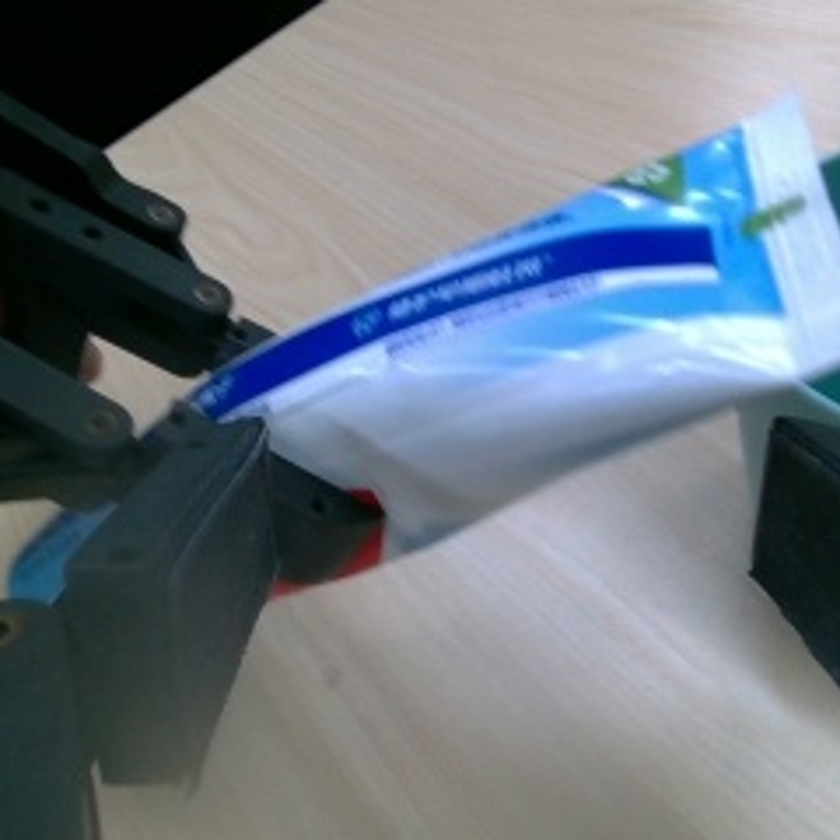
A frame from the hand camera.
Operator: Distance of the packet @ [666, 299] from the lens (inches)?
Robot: 3.8 in
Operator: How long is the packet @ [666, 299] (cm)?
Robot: 8.2 cm
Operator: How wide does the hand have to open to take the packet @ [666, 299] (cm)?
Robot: 3.4 cm
